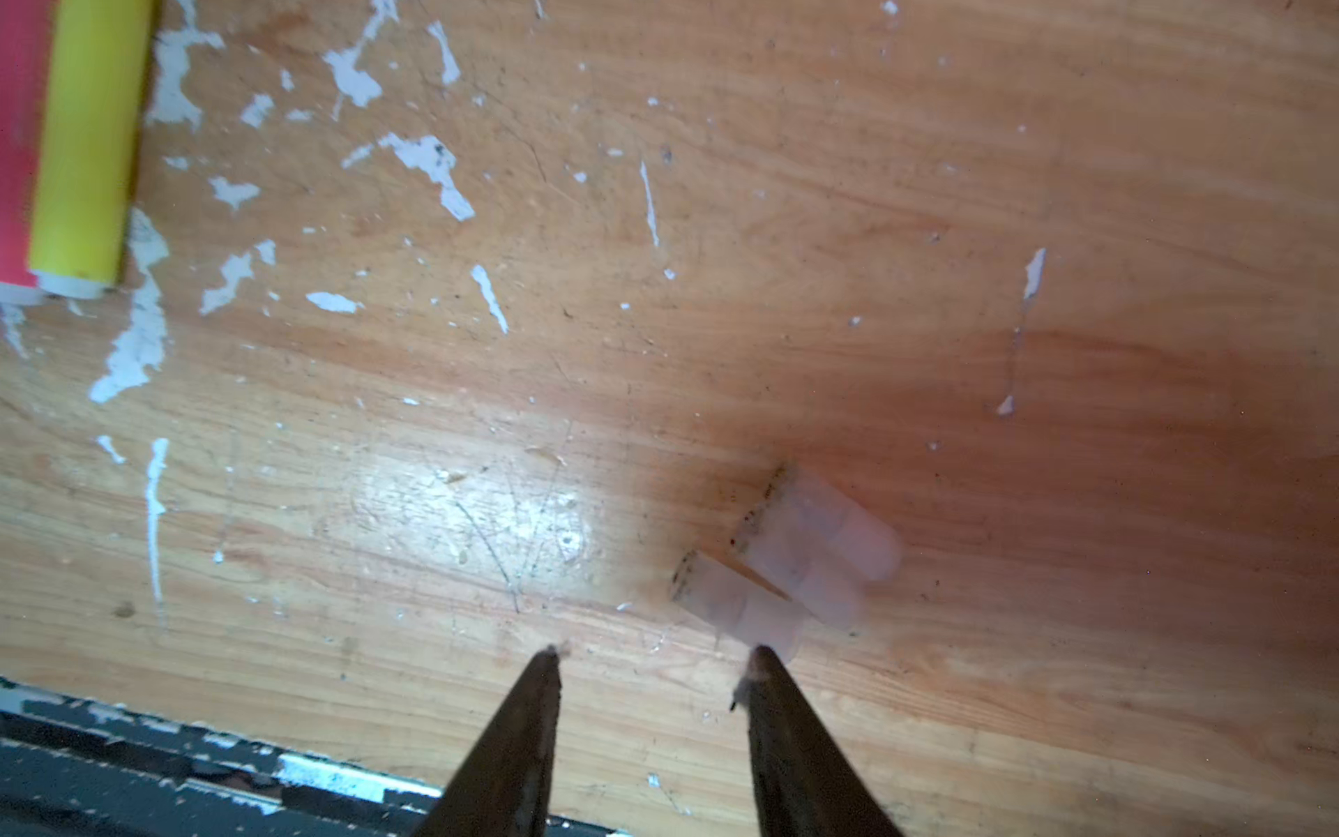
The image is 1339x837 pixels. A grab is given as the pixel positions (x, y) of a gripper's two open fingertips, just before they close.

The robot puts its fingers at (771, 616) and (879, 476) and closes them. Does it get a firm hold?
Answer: Yes

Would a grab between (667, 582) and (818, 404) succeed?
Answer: No

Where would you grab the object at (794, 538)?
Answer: [[759, 620], [873, 461]]

